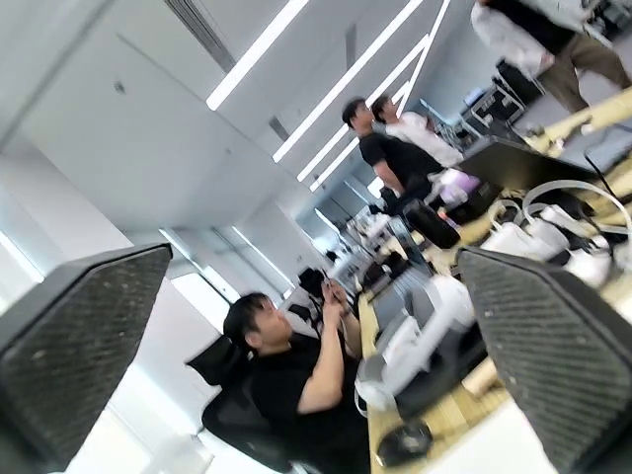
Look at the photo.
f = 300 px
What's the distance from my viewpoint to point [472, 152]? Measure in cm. 79.6 cm
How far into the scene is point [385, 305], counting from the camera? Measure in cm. 112.9 cm
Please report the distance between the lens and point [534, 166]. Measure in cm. 71.9 cm
